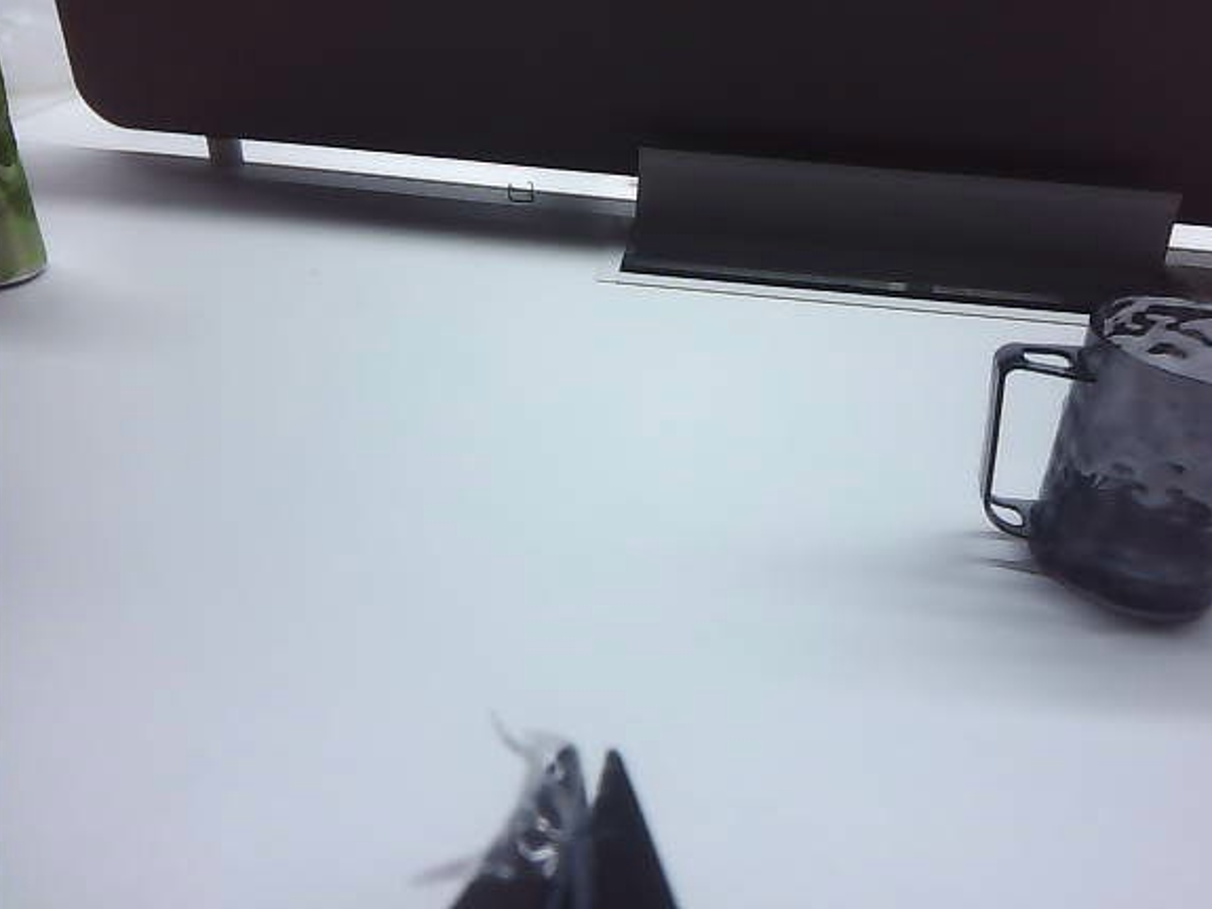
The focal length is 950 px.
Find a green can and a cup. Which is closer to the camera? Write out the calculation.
Green can: pixel (5, 171), depth ~ 49.5 cm
Cup: pixel (1158, 454), depth ~ 32.8 cm
Comparison: 32.8 < 49.5
Closer: cup
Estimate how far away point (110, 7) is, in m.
0.654
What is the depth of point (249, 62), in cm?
66.8
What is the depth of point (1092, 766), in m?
0.297
